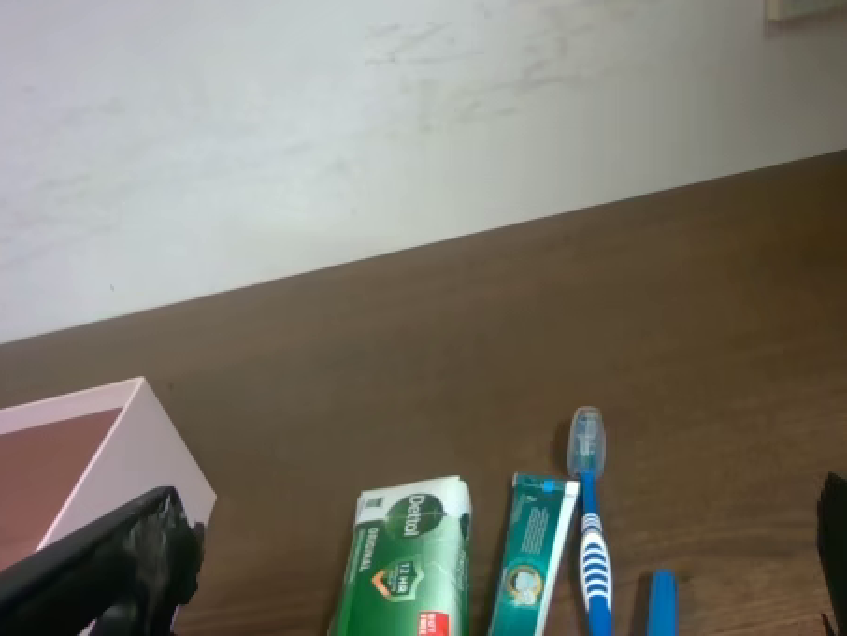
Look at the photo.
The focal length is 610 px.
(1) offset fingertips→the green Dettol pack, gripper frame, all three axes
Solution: 31 millimetres left, 140 millimetres down, 98 millimetres forward
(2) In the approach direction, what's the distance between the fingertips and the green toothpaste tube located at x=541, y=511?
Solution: 150 millimetres
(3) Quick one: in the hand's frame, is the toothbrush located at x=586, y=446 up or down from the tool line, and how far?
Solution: 127 millimetres down
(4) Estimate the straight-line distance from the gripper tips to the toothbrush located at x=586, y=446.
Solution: 226 millimetres
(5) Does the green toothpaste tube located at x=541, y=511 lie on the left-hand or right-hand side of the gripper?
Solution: right
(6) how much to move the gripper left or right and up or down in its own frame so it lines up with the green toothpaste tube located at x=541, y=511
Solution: 29 millimetres right, 143 millimetres down
